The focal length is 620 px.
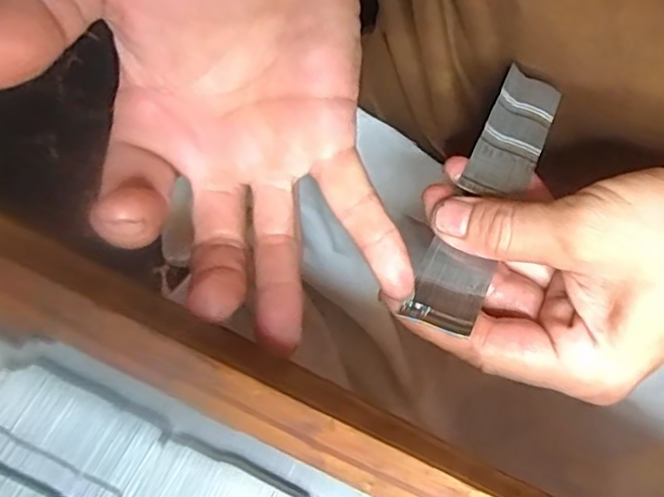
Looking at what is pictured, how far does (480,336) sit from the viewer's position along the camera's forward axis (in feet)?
0.726

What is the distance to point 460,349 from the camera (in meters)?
0.225

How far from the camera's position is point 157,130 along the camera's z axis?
0.242 meters

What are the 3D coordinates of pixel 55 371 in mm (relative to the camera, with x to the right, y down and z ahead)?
(-73, 33, 201)

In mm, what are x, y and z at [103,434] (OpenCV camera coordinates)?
(-58, 49, 193)

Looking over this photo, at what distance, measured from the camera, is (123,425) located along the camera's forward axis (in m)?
0.192

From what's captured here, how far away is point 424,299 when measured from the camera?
23.5 centimetres

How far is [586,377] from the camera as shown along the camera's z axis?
21.0 cm

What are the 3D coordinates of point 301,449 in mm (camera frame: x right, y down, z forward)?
(-5, 48, 160)

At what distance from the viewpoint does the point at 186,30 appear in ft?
0.754

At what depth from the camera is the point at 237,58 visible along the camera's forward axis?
24.3 centimetres

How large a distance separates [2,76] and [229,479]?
0.129 meters

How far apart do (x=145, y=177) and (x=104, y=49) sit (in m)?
1.136

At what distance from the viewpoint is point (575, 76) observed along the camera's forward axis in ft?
0.972

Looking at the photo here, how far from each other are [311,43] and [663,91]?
17.2 centimetres

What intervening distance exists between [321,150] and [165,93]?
59 mm
